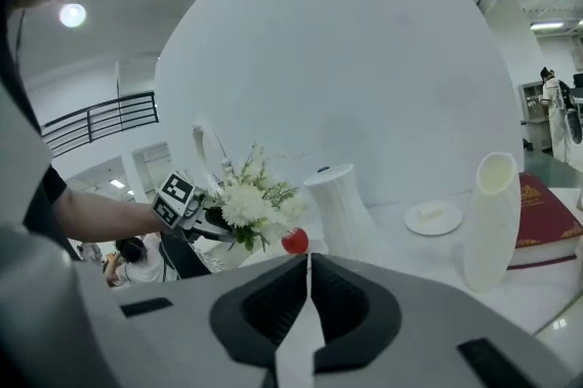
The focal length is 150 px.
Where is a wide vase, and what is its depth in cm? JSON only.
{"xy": [339, 208], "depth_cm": 20.8}
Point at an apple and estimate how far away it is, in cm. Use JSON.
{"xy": [294, 241], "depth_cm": 42.8}
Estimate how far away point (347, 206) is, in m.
0.21
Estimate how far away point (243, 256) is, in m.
0.84
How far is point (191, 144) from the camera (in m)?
1.42
